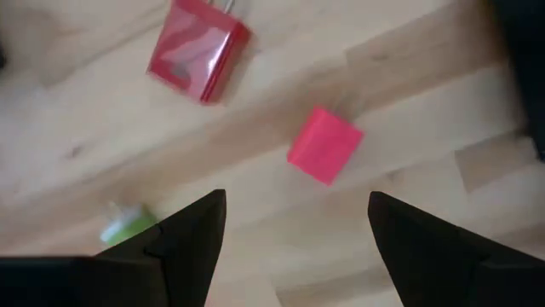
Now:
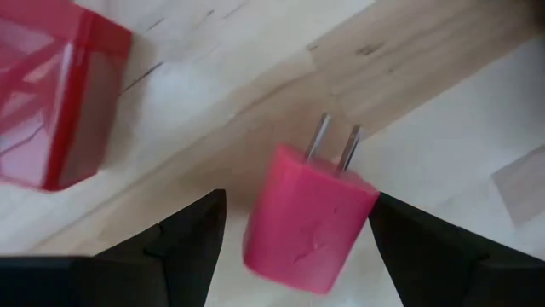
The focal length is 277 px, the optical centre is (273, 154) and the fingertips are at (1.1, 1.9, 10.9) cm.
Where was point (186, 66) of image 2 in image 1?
[274, 54]
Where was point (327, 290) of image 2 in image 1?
[330, 181]
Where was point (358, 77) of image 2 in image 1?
[372, 72]
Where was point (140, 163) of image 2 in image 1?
[237, 104]
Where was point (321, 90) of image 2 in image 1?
[347, 78]
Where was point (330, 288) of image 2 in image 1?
[332, 181]
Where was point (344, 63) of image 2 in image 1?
[365, 63]
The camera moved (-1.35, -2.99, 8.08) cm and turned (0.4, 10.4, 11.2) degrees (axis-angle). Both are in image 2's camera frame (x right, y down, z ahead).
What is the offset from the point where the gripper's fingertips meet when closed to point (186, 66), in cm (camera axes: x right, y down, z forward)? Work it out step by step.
Same point in image 1: (274, 54)
Lens distortion: small
With the camera's turn undone = (274, 54) rotated by (-0.4, -10.4, -11.2) degrees = (204, 61)
Shift in x = 204 - 186 = 18 px
Pixels from centre = 204 - 273 = -69 px
Depth = (focal length * move right - pixels from centre * move ahead) / shift = (277 * (-1.35) - (-69) * 8.08) / 18 = (-373.95 - (-557.52)) / 18 = 183.57 / 18 = 10.2 cm
Right of the camera = (x - centre x) * depth / focal length = (186 - 273) * 10.2 / 277 = -3.2 cm
Down from the camera = (y - centre y) * depth / focal length = (66 - 154) * 10.2 / 277 = -3.2 cm
Offset = (right, down, depth) - fingertips = (-3.2, -3.2, 10.2) - (1.1, 1.9, 10.9) = (-4.3, -5.1, -0.7) cm
Between the fingers? no
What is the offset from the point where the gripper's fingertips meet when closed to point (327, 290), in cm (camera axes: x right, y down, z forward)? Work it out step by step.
Same point in image 1: (330, 181)
Lens distortion: small
With the camera's turn undone = (330, 181) rotated by (-0.4, -10.4, -11.2) degrees = (283, 176)
Shift in y = 176 - 290 = -114 px
Pixels from centre = 176 - 154 = 22 px
Depth = (focal length * move down - pixels from centre * move ahead) / shift = (277 * (-2.99) - 22 * 8.08) / (-114) = (-828.23 - 177.76) / (-114) = -1005.99 / (-114) = 8.8 cm
Right of the camera = (x - centre x) * depth / focal length = (327 - 273) * 8.8 / 277 = 1.7 cm
Down from the camera = (y - centre y) * depth / focal length = (290 - 154) * 8.8 / 277 = 4.3 cm
Offset = (right, down, depth) - fingertips = (1.7, 4.3, 8.8) - (1.1, 1.9, 10.9) = (0.6, 2.4, -2.1) cm
Between the fingers? maybe
